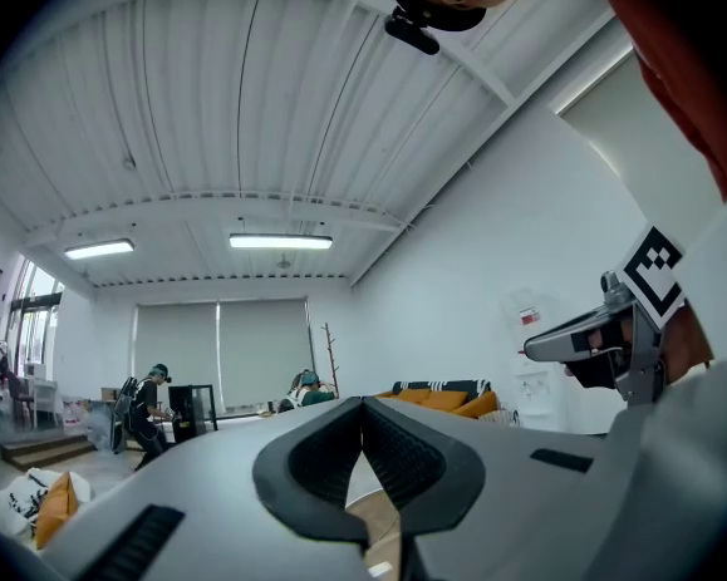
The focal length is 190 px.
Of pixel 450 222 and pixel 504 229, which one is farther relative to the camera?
pixel 450 222

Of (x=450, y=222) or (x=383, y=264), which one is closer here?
(x=450, y=222)

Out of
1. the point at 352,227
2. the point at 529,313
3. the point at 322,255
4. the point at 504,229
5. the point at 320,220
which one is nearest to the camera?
the point at 529,313

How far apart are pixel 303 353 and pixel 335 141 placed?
132.64 inches

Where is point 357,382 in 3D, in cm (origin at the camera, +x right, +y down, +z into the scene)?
(-11.9, 179.8, 348.3)

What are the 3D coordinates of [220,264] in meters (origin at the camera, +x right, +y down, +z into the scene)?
(-2.306, -0.453, 2.637)

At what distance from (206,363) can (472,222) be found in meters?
4.442

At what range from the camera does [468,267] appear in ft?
6.007

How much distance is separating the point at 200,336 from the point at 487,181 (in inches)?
185.57

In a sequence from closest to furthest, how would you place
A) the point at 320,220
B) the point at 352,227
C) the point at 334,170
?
the point at 334,170, the point at 320,220, the point at 352,227

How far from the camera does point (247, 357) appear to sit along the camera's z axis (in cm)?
299.4

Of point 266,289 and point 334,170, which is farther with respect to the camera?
point 266,289

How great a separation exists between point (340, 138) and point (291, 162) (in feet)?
1.638

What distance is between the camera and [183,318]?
8.764 feet

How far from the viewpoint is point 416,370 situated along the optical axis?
2481mm

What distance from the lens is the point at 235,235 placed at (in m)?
1.751

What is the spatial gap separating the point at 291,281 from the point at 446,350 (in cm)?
300.5

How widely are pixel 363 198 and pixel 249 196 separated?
1304mm

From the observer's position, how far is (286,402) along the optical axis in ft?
5.630

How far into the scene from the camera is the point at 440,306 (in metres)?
2.166

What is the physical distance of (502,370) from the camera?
144.0cm

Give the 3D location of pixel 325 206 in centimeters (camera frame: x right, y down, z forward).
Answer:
(-44.0, -99.9, 213.7)

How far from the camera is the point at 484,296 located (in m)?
1.673
